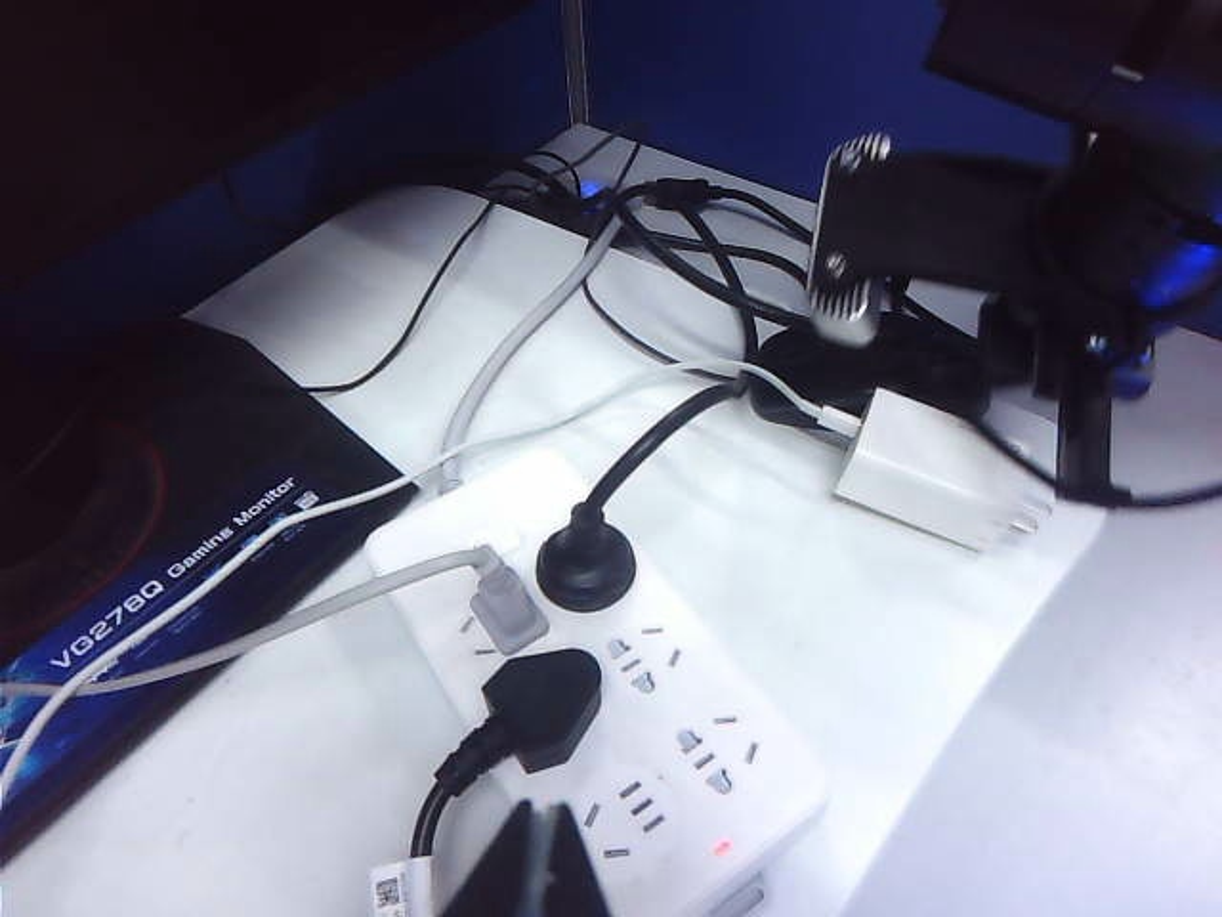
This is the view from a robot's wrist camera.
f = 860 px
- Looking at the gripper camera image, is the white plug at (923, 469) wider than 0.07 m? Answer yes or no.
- No.
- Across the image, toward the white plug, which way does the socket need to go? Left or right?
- Right.
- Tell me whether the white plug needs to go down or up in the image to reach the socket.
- Down.
